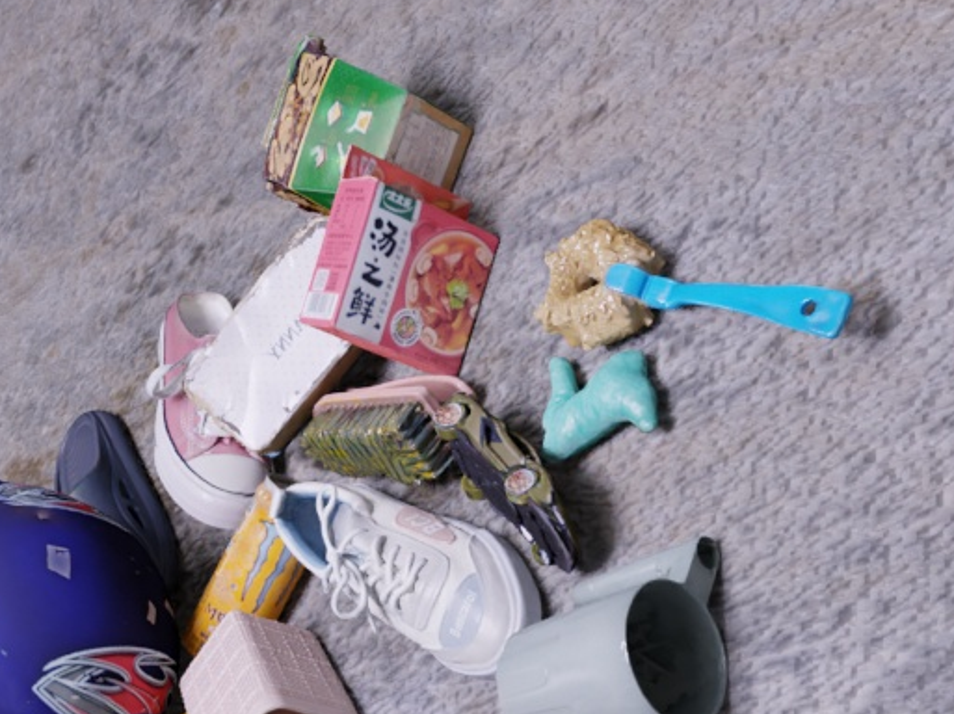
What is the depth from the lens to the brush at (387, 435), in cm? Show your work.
Edges: (300, 444), (474, 390)
Real size across the line of sight ≈ 12.7 cm
Apparent size = sqrt((474 - 300)^2 + (444 - 390)^2) = 182 px
Focal length ≈ 1710 px
Depth = focal length * real size / apparent size = 1710 * 12.7 / 182 = 119.3 cm
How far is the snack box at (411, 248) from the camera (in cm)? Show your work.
Edges: (433, 185), (376, 354)
Real size across the line of sight ≈ 12.2 cm
Apparent size = sqrt((433 - 376)^2 + (354 - 185)^2) = 178 px
Depth = focal length * real size / apparent size = 1710 * 12.2 / 178 = 117.2 cm
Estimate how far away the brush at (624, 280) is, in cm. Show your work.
Edges: (547, 253), (833, 338)
Real size across the line of sight ≈ 17.4 cm
Apparent size = sqrt((833 - 547)^2 + (338 - 253)^2) = 298 px
Depth = focal length * real size / apparent size = 1710 * 17.4 / 298 = 99.8 cm
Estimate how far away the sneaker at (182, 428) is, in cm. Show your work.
Edges: (176, 298), (228, 530)
Real size across the line of sight ≈ 18.4 cm
Apparent size = sqrt((228 - 176)^2 + (530 - 298)^2) = 238 px
Depth = focal length * real size / apparent size = 1710 * 18.4 / 238 = 132.2 cm
